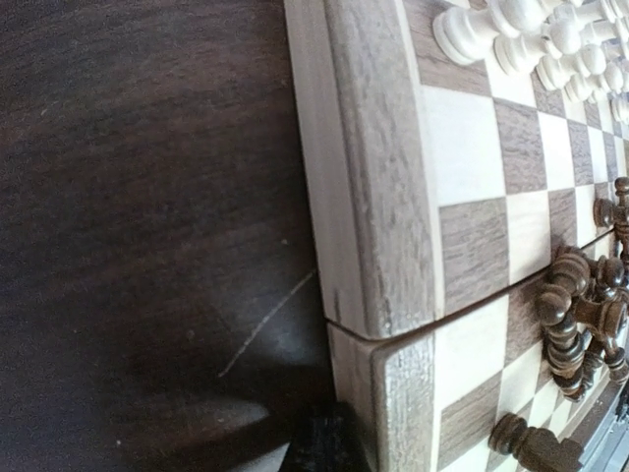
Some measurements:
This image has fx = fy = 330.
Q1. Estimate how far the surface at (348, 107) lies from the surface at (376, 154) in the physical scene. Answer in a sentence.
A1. That's roughly 12 millimetres.

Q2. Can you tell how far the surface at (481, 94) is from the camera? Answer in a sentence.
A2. I'd say 90 millimetres.

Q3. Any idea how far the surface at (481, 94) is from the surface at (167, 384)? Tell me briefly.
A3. Estimated: 124 millimetres.

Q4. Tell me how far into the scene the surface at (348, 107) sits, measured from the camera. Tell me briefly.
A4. Depth: 68 millimetres.

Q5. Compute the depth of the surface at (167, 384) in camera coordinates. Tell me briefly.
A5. Maybe 74 millimetres.

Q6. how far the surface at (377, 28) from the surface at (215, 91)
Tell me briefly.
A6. Around 43 millimetres, point to point.

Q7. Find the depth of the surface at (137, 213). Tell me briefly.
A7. Around 68 millimetres.

